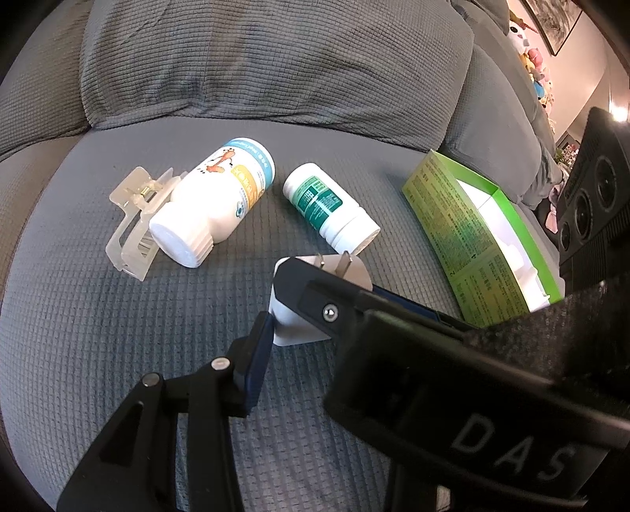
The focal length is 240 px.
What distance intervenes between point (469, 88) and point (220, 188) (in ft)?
1.881

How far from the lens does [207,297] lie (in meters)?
0.138

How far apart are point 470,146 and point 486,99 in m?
0.136

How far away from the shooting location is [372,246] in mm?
210

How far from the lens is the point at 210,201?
0.127 metres

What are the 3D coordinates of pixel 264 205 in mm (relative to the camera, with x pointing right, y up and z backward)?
(-43, 43, -197)

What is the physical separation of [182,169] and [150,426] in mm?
219

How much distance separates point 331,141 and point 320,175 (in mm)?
160

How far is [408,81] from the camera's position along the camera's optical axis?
0.928 feet

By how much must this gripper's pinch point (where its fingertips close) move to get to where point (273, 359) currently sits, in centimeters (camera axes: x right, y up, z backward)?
(-2.4, -2.5, 0.0)

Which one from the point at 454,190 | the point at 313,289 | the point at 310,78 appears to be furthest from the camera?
the point at 310,78

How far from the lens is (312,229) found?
0.651 ft

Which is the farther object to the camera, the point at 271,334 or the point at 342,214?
the point at 342,214

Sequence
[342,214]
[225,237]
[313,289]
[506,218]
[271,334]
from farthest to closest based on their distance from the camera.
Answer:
[506,218]
[342,214]
[225,237]
[271,334]
[313,289]

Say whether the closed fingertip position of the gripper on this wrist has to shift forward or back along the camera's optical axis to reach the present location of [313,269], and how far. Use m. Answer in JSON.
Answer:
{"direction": "back", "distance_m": 0.047}

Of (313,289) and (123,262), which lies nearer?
(313,289)

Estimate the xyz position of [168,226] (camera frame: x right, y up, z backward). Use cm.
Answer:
(-7.9, 1.7, -11.2)

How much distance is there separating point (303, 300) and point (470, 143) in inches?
23.61

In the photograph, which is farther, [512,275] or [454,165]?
[454,165]

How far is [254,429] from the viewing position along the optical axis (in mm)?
104

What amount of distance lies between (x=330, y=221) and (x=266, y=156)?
68 mm

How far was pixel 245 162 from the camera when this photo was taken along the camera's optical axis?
0.485 ft

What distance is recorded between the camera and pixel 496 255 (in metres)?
0.168

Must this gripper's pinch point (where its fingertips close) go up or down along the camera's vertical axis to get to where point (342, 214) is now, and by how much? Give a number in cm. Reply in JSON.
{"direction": "up", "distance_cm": 6.6}

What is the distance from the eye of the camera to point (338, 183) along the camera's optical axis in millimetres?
251

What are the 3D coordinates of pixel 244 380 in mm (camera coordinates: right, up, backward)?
(-23, -40, -70)

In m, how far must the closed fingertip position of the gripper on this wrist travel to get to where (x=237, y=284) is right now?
0.057
